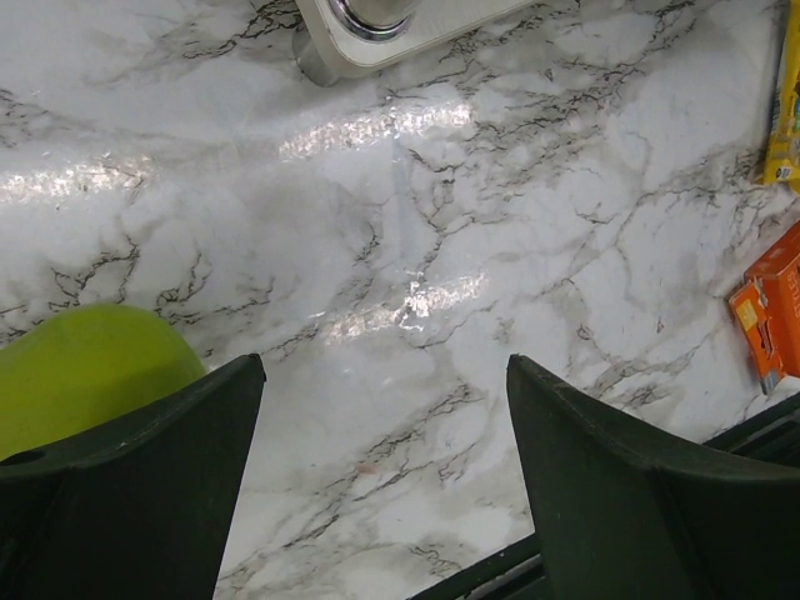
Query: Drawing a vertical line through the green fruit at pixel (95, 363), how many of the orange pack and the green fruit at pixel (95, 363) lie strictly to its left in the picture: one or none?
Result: None.
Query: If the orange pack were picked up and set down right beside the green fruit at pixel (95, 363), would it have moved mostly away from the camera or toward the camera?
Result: Toward the camera.
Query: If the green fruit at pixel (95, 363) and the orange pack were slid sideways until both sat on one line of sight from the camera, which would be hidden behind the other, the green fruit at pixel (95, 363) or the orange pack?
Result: The orange pack.
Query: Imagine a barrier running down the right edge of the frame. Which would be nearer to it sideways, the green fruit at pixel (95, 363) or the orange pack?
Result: The orange pack.
